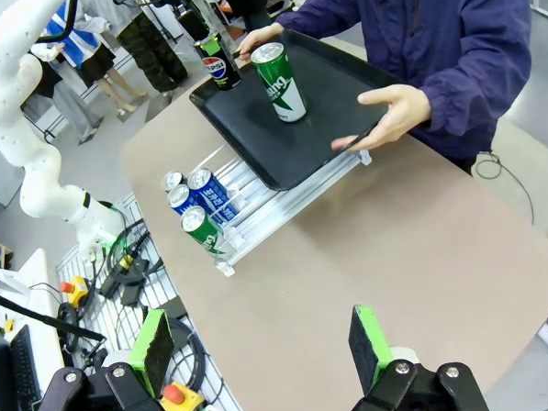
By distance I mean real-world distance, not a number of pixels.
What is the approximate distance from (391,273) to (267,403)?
30.5cm

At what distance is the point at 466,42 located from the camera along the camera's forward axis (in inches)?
18.66

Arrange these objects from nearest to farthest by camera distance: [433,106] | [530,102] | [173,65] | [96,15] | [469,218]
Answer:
[433,106]
[469,218]
[530,102]
[96,15]
[173,65]

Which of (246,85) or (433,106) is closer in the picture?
(433,106)

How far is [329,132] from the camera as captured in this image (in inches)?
21.80

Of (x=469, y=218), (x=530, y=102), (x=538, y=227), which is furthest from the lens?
(x=530, y=102)

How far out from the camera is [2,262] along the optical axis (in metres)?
2.666

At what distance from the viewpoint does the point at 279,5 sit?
3.016m

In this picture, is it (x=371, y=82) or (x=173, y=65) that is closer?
(x=371, y=82)

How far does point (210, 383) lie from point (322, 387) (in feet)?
1.089

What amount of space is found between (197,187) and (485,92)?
539mm

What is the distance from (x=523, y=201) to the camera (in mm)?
1320

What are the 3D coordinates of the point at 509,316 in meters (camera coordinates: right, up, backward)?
(0.381, -0.175, -0.418)

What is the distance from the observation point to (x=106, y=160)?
311.2 cm

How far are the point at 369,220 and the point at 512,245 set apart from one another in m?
0.274

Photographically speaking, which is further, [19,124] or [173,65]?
[173,65]

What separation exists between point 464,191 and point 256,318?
0.457 m

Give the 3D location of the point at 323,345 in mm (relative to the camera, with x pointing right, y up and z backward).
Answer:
(83, -231, -513)

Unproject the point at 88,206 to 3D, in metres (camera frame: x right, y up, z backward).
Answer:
(-0.586, -0.002, -0.940)

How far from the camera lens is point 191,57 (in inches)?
131.74

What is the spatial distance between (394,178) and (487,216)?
0.200 metres

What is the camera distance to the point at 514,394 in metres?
0.961

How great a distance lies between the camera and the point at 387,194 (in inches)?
24.18
